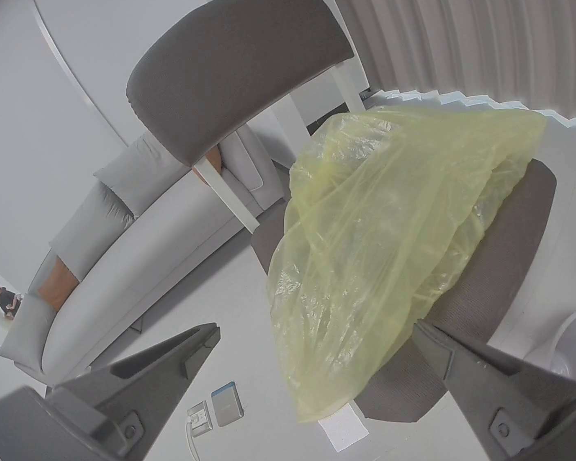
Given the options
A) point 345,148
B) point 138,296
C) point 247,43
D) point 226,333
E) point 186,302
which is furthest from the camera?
point 186,302

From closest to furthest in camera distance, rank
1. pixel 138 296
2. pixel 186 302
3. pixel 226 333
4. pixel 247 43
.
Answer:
pixel 247 43
pixel 226 333
pixel 138 296
pixel 186 302

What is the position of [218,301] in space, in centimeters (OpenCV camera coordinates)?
(-34.1, 34.5, 99.0)

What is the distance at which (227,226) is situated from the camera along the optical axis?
1014mm

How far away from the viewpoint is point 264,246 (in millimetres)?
354

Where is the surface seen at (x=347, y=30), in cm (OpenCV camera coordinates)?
(46.3, -171.3, 131.3)

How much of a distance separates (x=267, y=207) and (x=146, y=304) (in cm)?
85.6

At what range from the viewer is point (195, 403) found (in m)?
0.672

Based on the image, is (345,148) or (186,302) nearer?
(345,148)

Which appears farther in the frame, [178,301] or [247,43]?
[178,301]

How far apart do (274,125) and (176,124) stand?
797mm

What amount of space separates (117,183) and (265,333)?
122.6 centimetres

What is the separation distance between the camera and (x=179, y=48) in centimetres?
23.1

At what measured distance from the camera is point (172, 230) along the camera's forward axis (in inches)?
36.17

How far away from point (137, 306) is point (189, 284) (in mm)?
326

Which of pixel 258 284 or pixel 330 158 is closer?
pixel 330 158

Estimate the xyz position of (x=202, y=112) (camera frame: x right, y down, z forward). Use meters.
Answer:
(-0.134, -0.177, 0.286)

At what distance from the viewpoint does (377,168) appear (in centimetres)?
18.1

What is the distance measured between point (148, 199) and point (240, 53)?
1244 mm

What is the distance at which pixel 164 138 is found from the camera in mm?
286

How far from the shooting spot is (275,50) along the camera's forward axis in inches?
11.00

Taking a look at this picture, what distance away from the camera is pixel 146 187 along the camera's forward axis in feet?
3.847

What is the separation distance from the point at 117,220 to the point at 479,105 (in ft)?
8.135
